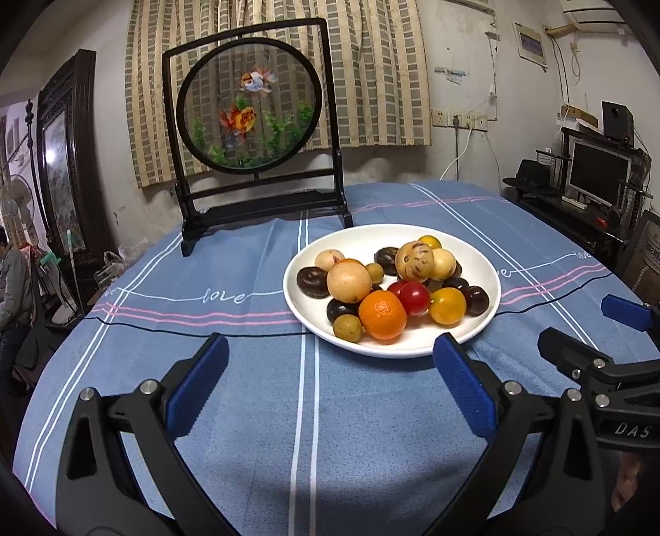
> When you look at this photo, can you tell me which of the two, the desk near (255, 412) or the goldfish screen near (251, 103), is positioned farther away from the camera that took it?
goldfish screen
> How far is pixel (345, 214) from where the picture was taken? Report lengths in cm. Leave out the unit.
49
